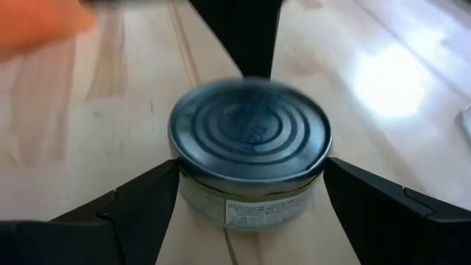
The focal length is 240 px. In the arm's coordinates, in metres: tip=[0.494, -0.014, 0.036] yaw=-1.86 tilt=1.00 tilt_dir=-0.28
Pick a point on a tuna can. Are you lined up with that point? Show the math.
Tuna can: pixel (251, 133)
Spot straight below the gripper: (256, 173)
Offset right in the image: about -0.002 m
Offset up in the image: about 0.015 m
Image right, in the arm's axes = (cos(yaw), sin(yaw)) = (cos(-1.86), sin(-1.86)) = (-0.285, -0.958)
Image up, in the arm's axes = (-sin(yaw), cos(yaw)) = (0.958, -0.285)
Move = offset right * image right + offset up * image up = -0.002 * (-0.285, -0.958) + 0.015 * (0.958, -0.285) = (0.015, -0.002) m
Target = tip + move = (0.494, -0.014) + (0.015, -0.002) = (0.509, -0.016) m
Length of the move = sqrt(0.015^2 + (-0.002)^2) = 0.015 m
Lined up (within 0.02 m)? 0.015 < 0.02, so yes
